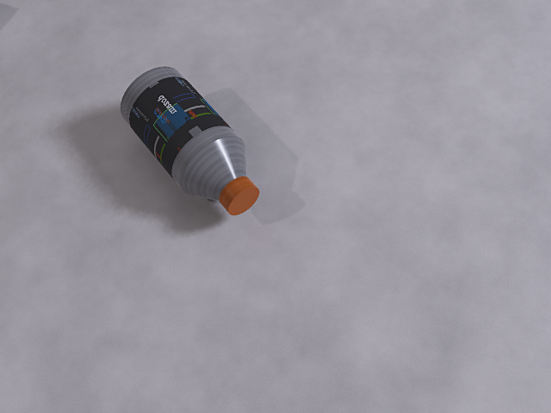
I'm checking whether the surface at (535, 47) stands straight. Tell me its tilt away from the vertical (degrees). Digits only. 90
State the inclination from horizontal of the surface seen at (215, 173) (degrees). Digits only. 39
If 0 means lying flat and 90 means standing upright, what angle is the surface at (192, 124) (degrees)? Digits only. 4
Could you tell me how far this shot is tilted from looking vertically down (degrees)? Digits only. 29
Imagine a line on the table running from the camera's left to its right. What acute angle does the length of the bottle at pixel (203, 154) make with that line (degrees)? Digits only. 53
